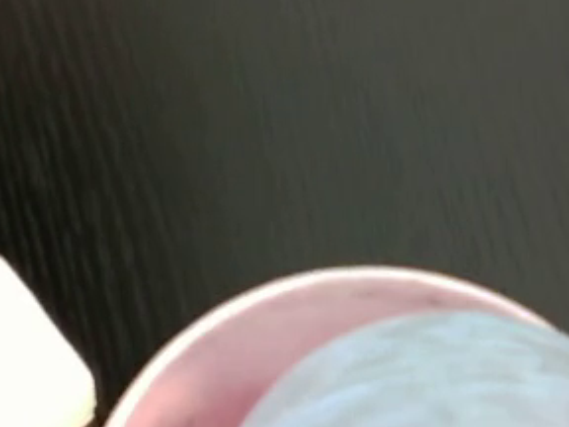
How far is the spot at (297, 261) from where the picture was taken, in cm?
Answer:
28.3 cm
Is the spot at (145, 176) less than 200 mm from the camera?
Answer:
no
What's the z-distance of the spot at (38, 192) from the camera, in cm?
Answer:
27.9 cm
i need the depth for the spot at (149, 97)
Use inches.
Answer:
11.6 in
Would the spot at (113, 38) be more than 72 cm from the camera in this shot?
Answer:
no
